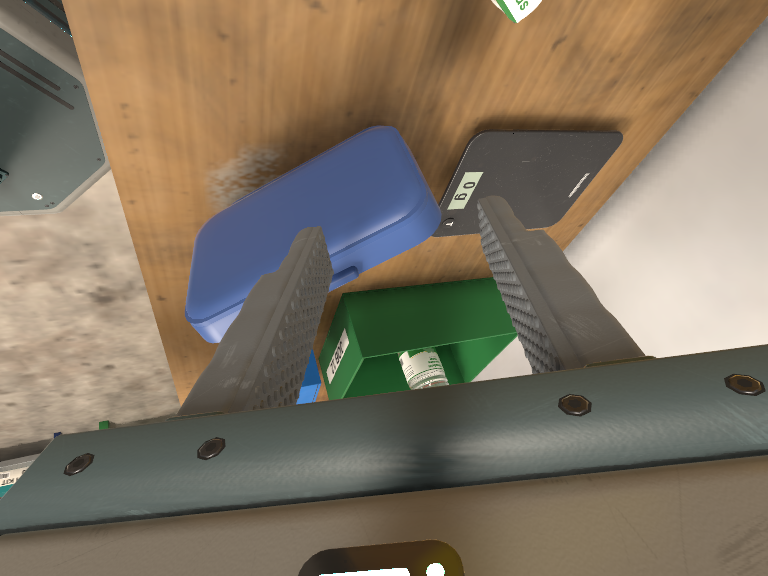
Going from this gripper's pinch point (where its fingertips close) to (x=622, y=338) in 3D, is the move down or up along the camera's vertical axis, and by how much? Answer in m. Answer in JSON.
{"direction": "down", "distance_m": 0.034}

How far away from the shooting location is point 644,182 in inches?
26.23

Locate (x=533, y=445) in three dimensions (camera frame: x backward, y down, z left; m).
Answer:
(-0.065, 0.022, -0.021)

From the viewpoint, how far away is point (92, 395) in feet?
8.201

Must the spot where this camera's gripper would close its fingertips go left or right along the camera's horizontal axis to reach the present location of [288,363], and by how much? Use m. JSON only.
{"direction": "left", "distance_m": 0.036}

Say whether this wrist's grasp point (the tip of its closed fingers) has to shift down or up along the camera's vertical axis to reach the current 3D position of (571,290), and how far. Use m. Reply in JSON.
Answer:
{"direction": "down", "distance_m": 0.023}

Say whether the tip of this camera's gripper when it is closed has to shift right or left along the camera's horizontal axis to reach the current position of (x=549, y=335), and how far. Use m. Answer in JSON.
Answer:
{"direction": "right", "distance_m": 0.029}

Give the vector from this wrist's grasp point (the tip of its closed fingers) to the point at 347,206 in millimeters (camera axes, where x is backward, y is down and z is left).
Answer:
(-126, -36, 35)

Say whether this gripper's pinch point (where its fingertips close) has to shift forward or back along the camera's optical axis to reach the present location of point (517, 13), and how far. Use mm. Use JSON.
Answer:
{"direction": "forward", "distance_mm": 74}

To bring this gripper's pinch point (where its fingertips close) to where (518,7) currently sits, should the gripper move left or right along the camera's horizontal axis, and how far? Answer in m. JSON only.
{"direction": "right", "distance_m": 0.073}

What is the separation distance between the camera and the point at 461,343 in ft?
3.001

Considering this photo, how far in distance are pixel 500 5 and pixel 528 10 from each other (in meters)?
0.022

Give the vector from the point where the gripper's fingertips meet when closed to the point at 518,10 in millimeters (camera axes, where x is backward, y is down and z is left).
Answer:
(-72, -145, -73)

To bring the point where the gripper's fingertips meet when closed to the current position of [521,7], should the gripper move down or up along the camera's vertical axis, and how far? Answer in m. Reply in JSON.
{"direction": "up", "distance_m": 0.146}

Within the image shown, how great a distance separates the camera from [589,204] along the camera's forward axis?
0.699 m

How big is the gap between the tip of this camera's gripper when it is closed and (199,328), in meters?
0.205

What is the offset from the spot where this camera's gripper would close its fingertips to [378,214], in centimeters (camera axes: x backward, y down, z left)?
(-10.5, -2.7, 1.2)

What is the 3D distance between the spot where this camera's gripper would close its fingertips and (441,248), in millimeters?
475
